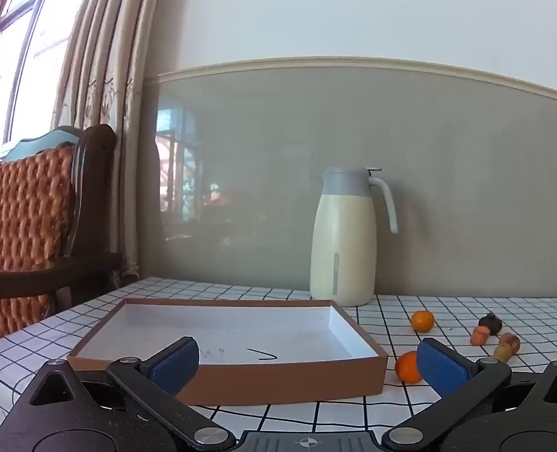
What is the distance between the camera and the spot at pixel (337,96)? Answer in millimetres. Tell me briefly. The depth of the spot at pixel (337,96) is 757 millimetres.
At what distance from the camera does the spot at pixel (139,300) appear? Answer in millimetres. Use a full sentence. The spot at pixel (139,300) is at a depth of 473 millimetres.
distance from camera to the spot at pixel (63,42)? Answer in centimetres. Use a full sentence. The camera is separated from the spot at pixel (63,42) by 105.6 centimetres.
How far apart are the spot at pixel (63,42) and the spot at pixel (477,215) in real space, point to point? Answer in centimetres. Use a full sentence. As the crow flies, the spot at pixel (63,42) to the spot at pixel (477,215) is 167.2 centimetres.
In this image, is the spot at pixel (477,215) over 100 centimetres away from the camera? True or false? False.
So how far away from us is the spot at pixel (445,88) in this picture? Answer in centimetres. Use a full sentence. From where the picture was taken, the spot at pixel (445,88) is about 70.1 centimetres away.
